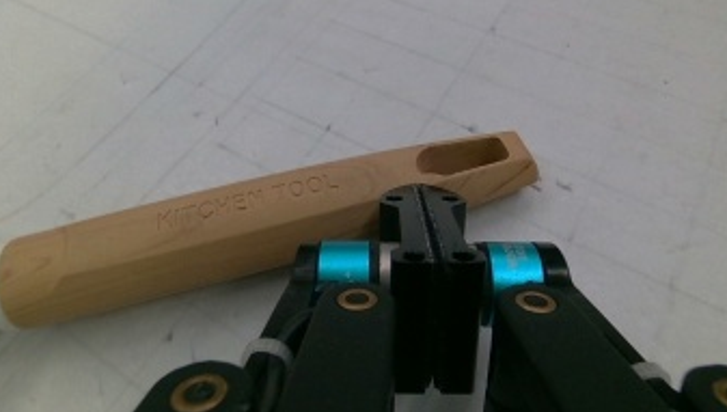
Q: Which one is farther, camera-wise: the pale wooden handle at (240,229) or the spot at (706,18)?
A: spot at (706,18)
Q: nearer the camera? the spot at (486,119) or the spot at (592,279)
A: spot at (592,279)
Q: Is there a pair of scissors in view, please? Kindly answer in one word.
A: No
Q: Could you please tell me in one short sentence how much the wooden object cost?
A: I can't tell its price from the photo.
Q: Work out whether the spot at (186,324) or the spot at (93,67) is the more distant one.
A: spot at (93,67)
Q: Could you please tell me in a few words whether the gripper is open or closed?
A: It is closed.
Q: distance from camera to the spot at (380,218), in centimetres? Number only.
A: 9.3
